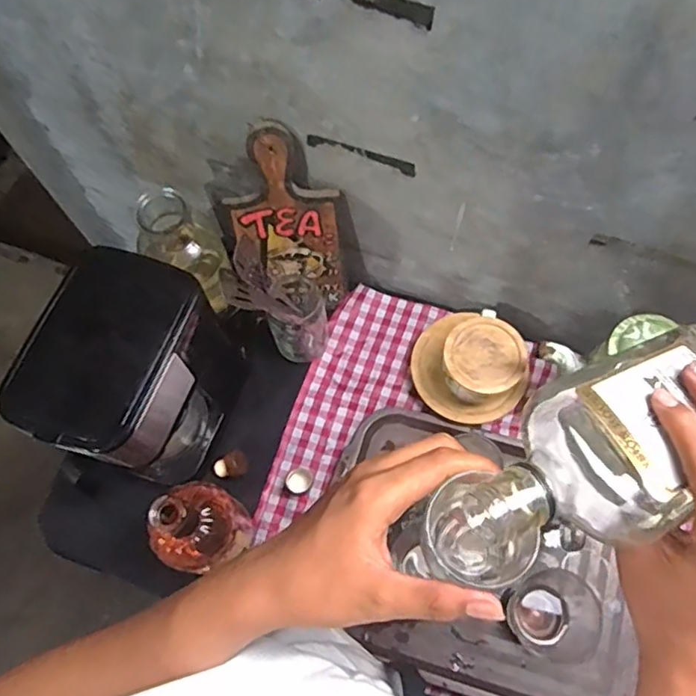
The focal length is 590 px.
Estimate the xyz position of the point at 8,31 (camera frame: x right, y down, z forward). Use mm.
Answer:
(-381, -357, 694)

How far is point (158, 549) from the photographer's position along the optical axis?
24.18 inches

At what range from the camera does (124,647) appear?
0.34m

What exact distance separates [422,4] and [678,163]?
257mm

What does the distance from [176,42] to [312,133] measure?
0.16m

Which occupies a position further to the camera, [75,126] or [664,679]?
[75,126]

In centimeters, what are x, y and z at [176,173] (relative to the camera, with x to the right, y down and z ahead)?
(-23.6, -24.1, 83.7)

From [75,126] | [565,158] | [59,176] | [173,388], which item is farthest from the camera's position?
[59,176]

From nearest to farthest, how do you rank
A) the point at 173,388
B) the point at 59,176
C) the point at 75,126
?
the point at 173,388 < the point at 75,126 < the point at 59,176

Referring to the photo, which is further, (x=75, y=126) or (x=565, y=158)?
(x=75, y=126)

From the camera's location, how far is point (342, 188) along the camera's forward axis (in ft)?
2.38

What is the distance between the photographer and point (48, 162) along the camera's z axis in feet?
3.12

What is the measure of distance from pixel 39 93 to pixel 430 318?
0.60m

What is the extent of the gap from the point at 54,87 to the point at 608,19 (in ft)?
2.16

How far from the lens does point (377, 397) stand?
82.0 cm

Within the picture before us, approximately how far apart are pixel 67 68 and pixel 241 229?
268mm

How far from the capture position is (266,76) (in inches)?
23.64

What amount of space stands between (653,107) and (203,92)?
46.4 centimetres

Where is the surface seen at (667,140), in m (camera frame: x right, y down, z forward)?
(0.271, -0.175, 0.487)

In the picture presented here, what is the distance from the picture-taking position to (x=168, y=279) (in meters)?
0.59

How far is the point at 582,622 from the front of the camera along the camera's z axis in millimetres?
667

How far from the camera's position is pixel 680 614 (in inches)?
11.12

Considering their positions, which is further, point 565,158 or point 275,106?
point 275,106
